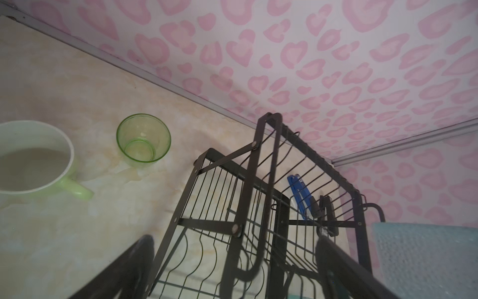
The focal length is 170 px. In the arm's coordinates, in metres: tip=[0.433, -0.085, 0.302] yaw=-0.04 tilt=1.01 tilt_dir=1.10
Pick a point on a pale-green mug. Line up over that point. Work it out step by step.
Pale-green mug: pixel (37, 151)
Going straight down, the gripper lands at: (143, 233)
Offset right in the image ~ -0.175 m
Offset up in the image ~ 0.112 m
Image right, in the arm's axes = (cos(yaw), sin(yaw)) = (cos(-0.04), sin(-0.04)) = (0.999, -0.040)
Image up, in the arm's axes = (-sin(yaw), cos(yaw)) = (0.040, 0.999)
Move = offset right * image right + offset up * image up = -0.175 * (0.999, -0.040) + 0.112 * (0.040, 0.999) = (-0.170, 0.119) m
Goal = tip + move = (0.433, -0.085) + (-0.170, 0.119) = (0.263, 0.034) m
Length of the move = sqrt((-0.170)**2 + 0.119**2) = 0.208 m
Already lined up (within 0.02 m)? 0.208 >= 0.02, so no
